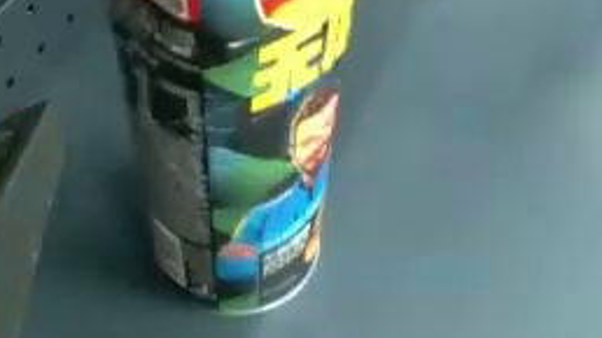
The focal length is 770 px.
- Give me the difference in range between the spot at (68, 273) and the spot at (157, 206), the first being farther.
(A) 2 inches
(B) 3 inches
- A
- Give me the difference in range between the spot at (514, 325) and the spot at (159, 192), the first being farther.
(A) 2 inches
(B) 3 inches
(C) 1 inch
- A
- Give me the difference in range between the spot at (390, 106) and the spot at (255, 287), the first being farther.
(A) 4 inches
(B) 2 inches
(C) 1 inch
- A
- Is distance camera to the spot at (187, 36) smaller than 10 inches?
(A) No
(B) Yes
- B
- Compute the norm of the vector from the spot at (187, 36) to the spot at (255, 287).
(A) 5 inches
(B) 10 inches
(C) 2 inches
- A
